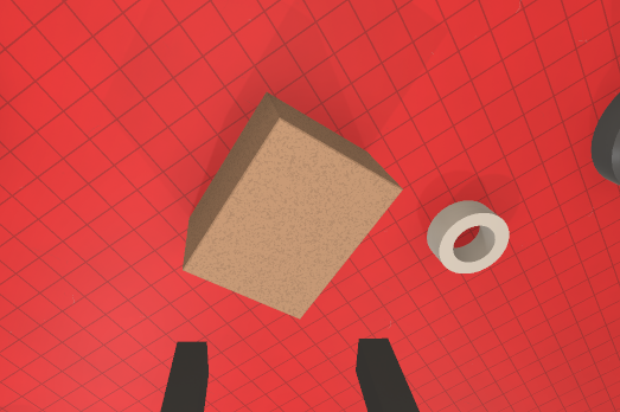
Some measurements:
Relative to the fingertips, the closer of the box located at (286,210) and the roll of tape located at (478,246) is the box.
In the gripper's frame, pixel (64,375) sits relative to its pointing line, up or down, at 15.4 centimetres down.
The left-right offset of pixel (64,375) with respect to the end effector is 16.8 centimetres left.
Along the tool axis, pixel (64,375) sits beyond the tool tip by 13.8 centimetres.
